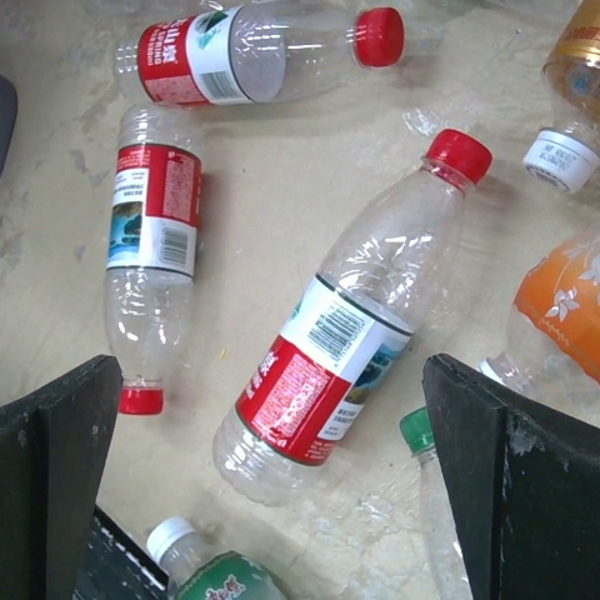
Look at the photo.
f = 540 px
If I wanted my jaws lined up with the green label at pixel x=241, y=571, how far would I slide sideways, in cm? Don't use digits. two centimetres left
